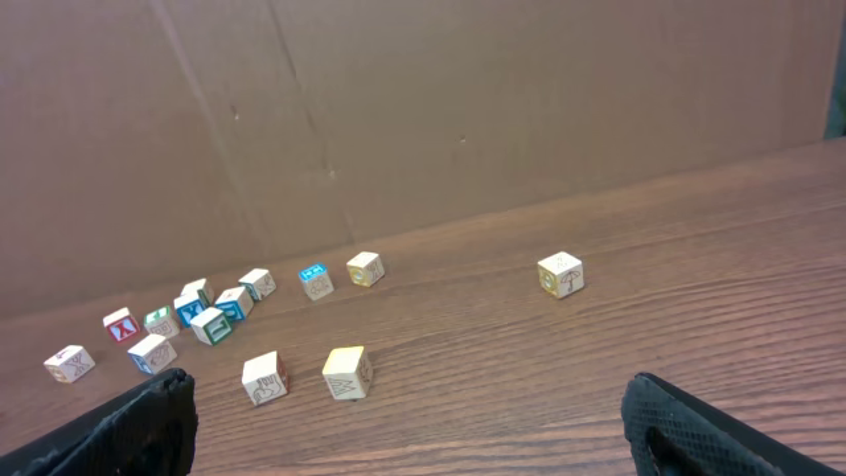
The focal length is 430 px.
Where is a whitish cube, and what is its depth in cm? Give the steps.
Pixel: (365, 269)
Edges: (360, 252), (371, 285)
Apparent span = sqrt((371 - 360)^2 + (285 - 252)^2) = 35 px
Real span: about 4.2 cm
Depth = focal length * real span / apparent span = 430 * 4.2 / 35 = 51.6 cm
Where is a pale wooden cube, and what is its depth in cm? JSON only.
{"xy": [69, 364], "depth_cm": 48.9}
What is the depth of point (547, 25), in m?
0.51
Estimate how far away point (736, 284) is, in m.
0.37
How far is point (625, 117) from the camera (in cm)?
55.3
